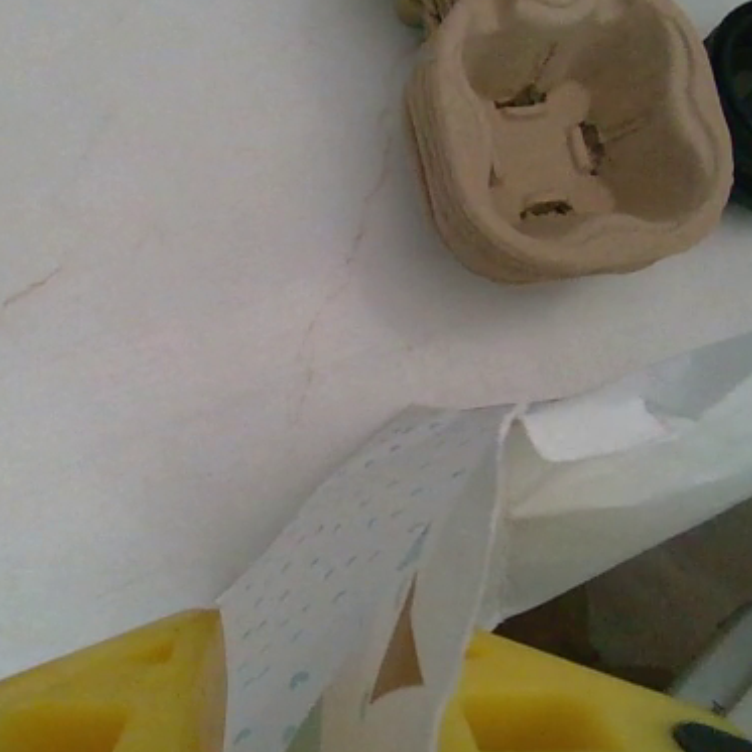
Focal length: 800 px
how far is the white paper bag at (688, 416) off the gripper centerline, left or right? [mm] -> right: 49 millimetres
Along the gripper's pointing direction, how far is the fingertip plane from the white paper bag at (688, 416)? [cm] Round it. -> 2 centimetres
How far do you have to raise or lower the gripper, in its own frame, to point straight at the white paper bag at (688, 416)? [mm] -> up: 21 millimetres
